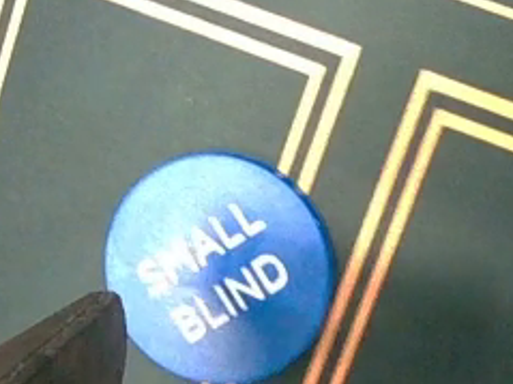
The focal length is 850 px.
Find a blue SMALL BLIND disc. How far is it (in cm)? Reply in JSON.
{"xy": [220, 249], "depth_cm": 17.4}
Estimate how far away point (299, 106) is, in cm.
17.0
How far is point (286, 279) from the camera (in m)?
0.172
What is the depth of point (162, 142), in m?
0.177
